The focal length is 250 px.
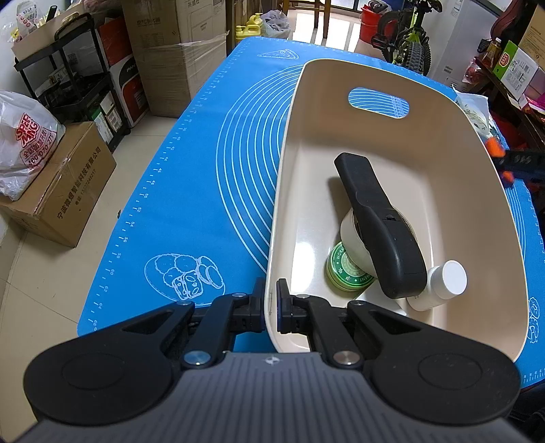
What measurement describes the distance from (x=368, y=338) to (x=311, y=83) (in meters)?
0.261

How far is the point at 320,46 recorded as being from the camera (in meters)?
0.505

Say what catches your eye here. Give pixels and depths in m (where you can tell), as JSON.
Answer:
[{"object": "white-capped bottle", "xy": [439, 283], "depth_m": 0.181}, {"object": "white tape roll", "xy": [351, 235], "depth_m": 0.223}, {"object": "green round tin", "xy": [344, 273], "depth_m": 0.221}, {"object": "blue mat", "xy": [204, 164], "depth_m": 0.301}, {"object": "cream basket", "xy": [439, 112], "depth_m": 0.245}, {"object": "plastic bag", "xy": [24, 136]}]

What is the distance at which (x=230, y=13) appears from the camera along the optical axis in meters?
0.898

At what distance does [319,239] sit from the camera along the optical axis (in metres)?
0.256

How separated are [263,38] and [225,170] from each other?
0.451 m

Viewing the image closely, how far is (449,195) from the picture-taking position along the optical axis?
0.250 metres

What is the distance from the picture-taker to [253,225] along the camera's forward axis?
0.263 m

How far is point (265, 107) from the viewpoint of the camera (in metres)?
0.362

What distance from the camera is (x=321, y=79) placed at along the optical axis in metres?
0.251

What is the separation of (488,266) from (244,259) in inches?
9.39

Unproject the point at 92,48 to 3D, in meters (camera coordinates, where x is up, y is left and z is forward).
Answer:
(0.644, 0.667, 0.578)

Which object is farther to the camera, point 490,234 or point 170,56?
point 170,56

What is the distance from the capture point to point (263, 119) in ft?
1.142

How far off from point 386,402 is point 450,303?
0.237m

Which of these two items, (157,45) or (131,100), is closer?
(157,45)

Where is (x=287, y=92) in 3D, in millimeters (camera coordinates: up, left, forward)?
(220, -24, 387)

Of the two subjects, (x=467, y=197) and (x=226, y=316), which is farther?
(x=467, y=197)
